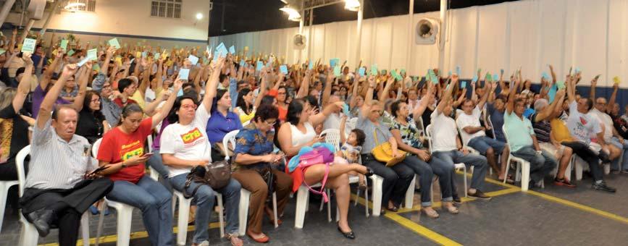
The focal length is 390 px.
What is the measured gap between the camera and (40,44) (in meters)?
9.22

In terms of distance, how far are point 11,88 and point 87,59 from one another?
88 cm

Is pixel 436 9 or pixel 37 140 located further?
pixel 436 9

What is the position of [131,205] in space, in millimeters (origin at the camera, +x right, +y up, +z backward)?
(-1258, -566, -2688)

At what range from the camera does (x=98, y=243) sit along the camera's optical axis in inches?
112

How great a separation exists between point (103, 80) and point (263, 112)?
2.42 metres

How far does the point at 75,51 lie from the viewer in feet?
28.2

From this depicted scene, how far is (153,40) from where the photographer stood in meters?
16.0

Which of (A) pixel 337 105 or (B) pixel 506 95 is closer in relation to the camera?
(A) pixel 337 105

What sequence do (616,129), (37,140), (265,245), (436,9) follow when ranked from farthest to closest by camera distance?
(436,9) > (616,129) > (265,245) > (37,140)

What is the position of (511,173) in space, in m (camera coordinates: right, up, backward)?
(3.11, -0.79, -6.13)

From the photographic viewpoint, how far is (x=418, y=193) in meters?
4.96

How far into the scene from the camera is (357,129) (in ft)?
13.2

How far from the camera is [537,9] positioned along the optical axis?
9.42 metres

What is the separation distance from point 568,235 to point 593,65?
6.73 m

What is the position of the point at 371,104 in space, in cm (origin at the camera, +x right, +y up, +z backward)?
(63, 20, -424)

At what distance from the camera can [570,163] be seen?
5.77 metres

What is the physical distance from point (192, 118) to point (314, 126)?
1.35 m

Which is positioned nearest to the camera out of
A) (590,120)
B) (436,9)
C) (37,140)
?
(37,140)

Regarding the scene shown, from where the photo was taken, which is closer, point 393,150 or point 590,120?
point 393,150

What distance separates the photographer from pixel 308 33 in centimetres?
1511

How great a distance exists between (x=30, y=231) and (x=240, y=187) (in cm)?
137

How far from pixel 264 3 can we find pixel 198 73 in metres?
10.4
